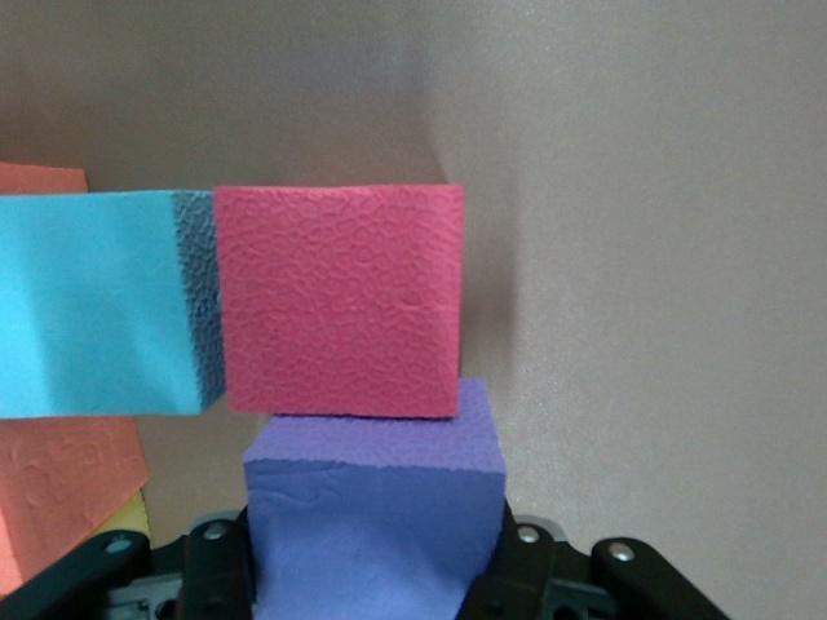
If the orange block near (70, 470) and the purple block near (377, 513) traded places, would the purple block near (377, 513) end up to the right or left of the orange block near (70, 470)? Left
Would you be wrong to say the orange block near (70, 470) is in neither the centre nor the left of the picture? Yes
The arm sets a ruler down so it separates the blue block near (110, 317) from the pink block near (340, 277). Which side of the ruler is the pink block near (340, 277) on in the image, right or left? Right
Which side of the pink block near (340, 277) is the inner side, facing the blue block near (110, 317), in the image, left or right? Left
